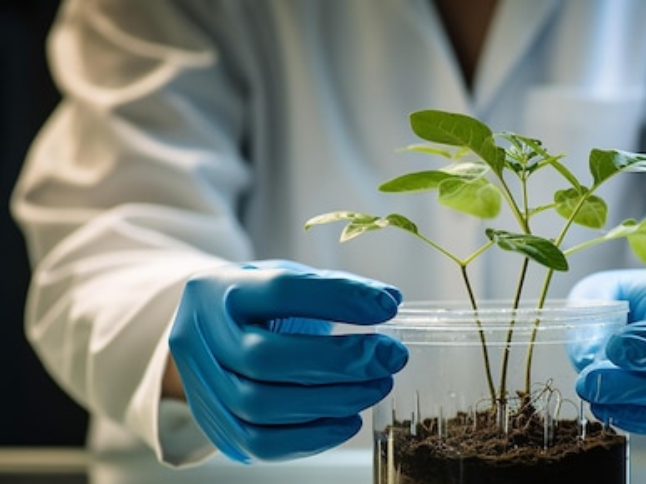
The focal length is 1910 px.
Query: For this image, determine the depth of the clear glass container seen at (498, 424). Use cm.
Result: I'd say 85.3 centimeters.
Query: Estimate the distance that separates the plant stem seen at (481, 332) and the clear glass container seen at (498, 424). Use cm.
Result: Straight line: 4.2 centimeters.
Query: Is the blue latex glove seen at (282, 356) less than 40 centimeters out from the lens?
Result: nope
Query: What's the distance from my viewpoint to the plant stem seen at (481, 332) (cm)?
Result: The plant stem seen at (481, 332) sits about 85.3 centimeters away.
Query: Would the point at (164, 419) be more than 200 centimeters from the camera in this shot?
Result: nope
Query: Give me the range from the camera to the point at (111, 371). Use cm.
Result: Approximately 113.0 centimeters.
